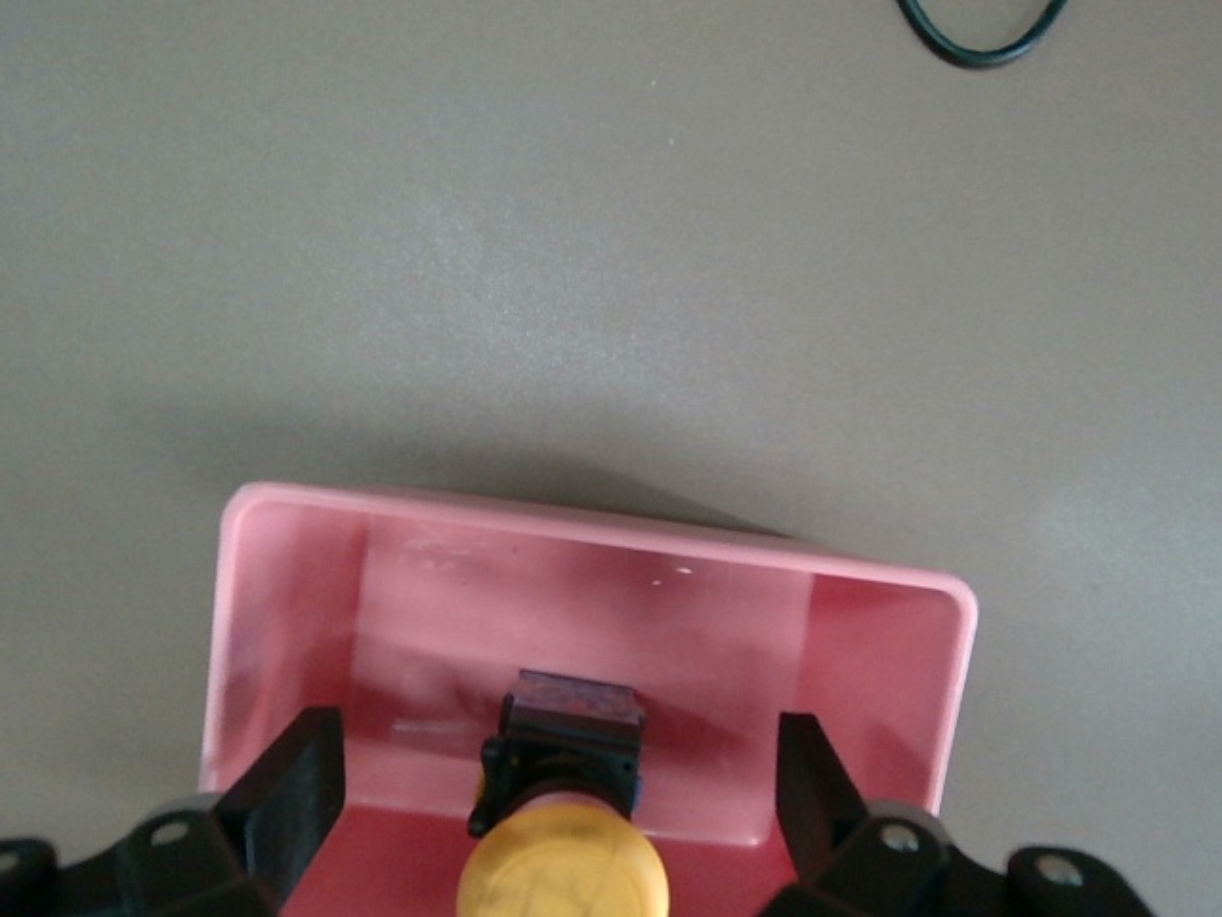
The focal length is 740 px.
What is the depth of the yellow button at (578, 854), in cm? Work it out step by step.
Real size ≈ 3.4 cm
Opposite edges: (470, 854), (657, 854)
Size in pixels = 657 − 470 = 187 px
Depth = focal length × real size / size in pixels = 740 × 3.4 / 187 = 13.5 cm
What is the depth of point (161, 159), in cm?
19.4
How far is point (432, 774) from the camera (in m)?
0.210
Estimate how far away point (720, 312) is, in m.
0.206
